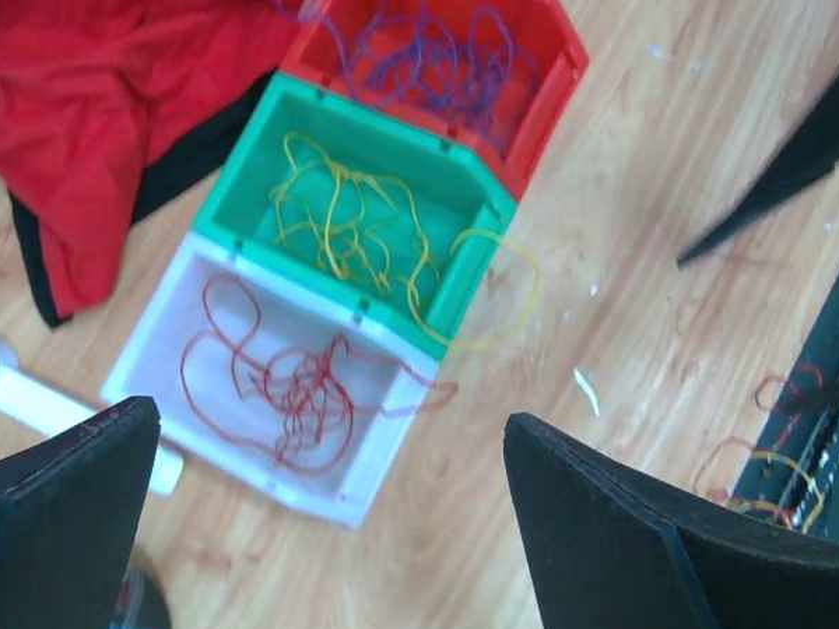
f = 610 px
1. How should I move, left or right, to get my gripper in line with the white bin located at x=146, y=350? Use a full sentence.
Relative to the end effector, the white bin falls on the left.
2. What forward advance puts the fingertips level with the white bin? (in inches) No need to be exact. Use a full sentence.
The along-axis distance from the fingertips to the white bin works out to 6 inches.
